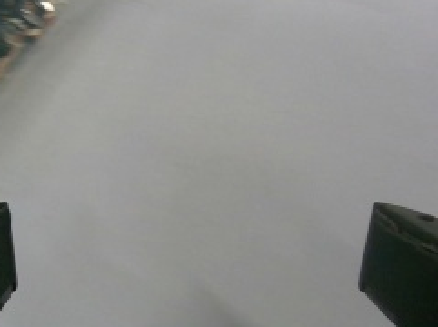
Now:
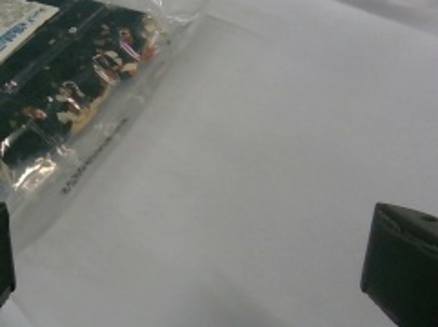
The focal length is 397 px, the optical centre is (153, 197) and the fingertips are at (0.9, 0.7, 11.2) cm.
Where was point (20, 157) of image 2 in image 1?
out of view
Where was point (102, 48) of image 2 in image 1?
[7, 16]
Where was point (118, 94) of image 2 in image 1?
[25, 54]
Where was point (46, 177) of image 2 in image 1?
out of view
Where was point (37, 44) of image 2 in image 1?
out of view
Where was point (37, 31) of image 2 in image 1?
out of view
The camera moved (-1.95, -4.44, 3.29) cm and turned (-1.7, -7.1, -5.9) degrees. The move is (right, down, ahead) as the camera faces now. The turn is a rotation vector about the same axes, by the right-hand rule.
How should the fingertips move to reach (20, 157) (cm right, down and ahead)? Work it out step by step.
In image 1: out of view, so can't triangulate
Depth by eye ≈ 17.6 cm
Right of the camera = (x - centre x) × depth / focal length = (20 - 153) × 17.6 / 397 = -5.9 cm
Down from the camera = (y - centre y) × depth / focal length = (157 - 197) × 17.6 / 397 = -1.8 cm
From the fingertips = (right, down, depth) - fingertips = (-5.9, -1.8, 17.6) - (0.9, 0.7, 11.2) = (-6.8, -2.5, 6.4) cm
Would closing now pinch that exact spot? no
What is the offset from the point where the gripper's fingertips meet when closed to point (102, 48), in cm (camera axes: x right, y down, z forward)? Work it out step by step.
In image 1: (7, 16)
Lens distortion: small
Corrected for the turn = (7, 16) rotated by (1.7, 7.1, 5.9) degrees = (78, -3)
Shift in y = -3 - 48 = -51 px
Pixels from centre = -3 - 197 = -200 px
Depth = (focal length × move down - pixels from centre × move ahead) / shift = (397 × (-4.44) - (-200) × 3.29) / (-51) = (-1762.68 - (-658)) / (-51) = -1104.68 / (-51) = 21.7 cm
Right of the camera = (x - centre x) × depth / focal length = (102 - 153) × 21.7 / 397 = -2.8 cm
Down from the camera = (y - centre y) × depth / focal length = (48 - 197) × 21.7 / 397 = -8.1 cm
From the fingertips = (right, down, depth) - fingertips = (-2.8, -8.1, 21.7) - (0.9, 0.7, 11.2) = (-3.7, -8.8, 10.5) cm
Would closing now pinch that exact spot? no
